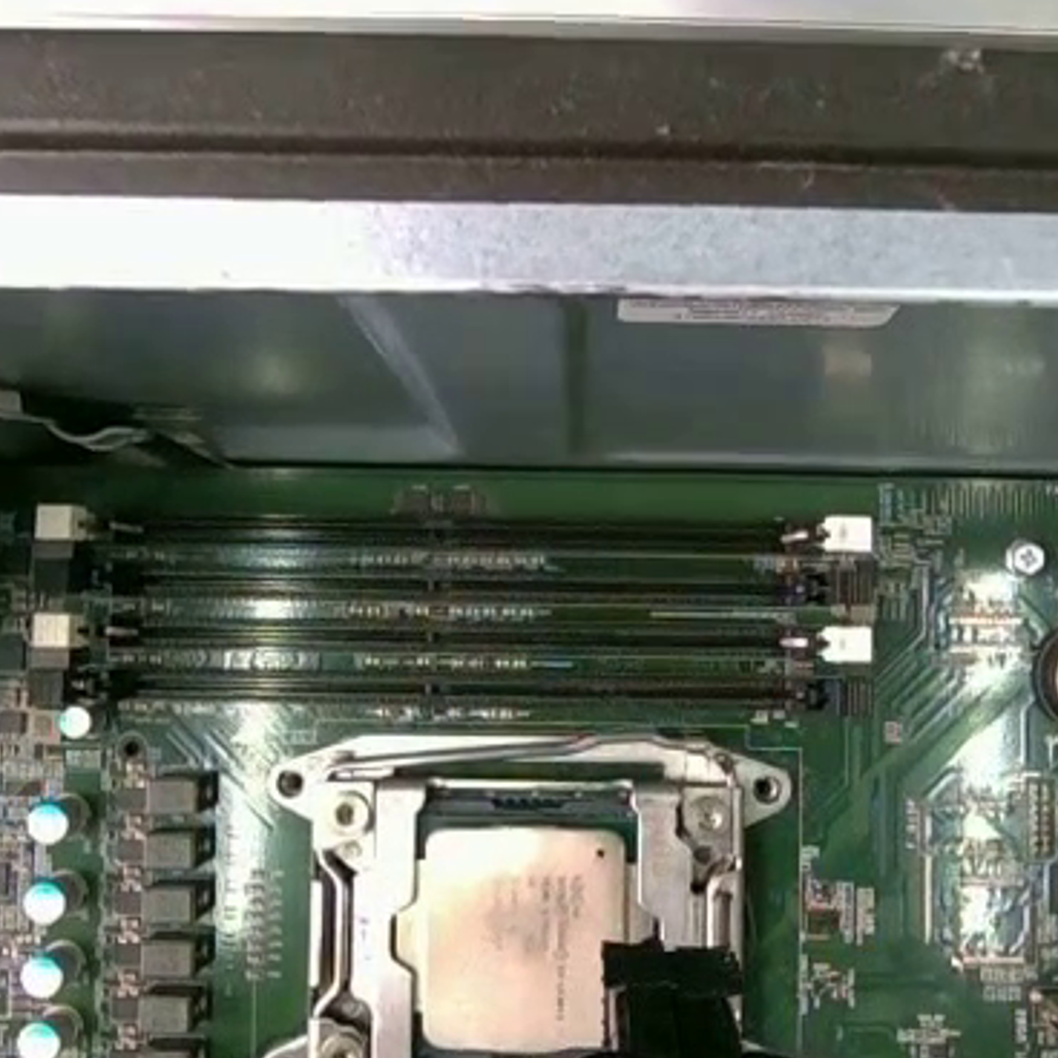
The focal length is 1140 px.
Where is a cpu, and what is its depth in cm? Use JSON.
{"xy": [516, 938], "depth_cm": 21.8}
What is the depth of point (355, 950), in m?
0.22
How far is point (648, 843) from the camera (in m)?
0.22
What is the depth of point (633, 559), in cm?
22.9
